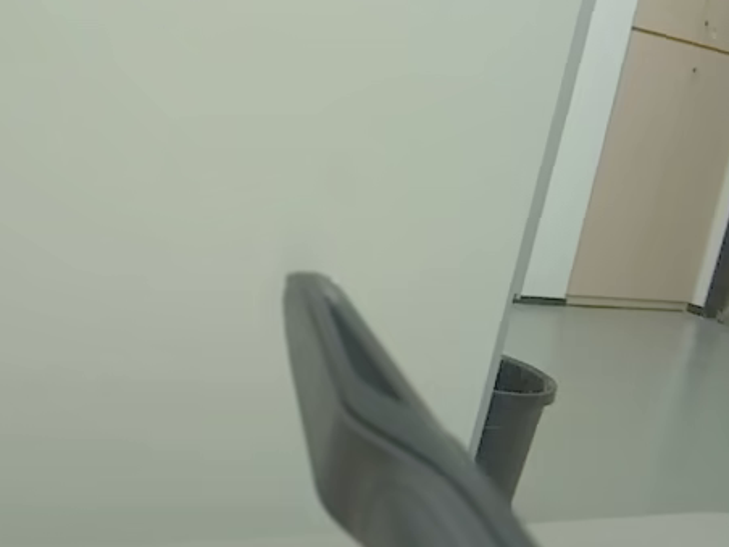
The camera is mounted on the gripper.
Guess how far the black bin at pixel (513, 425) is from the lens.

152.9 centimetres or so.

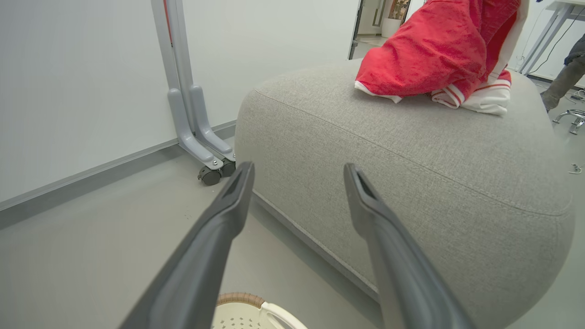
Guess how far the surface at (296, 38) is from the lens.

94.2 centimetres or so.

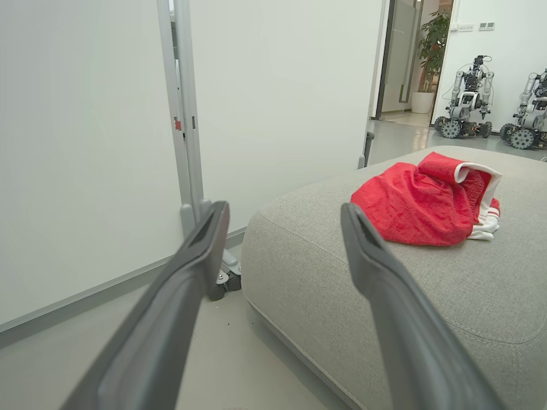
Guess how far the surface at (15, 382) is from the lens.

57.9 centimetres or so.

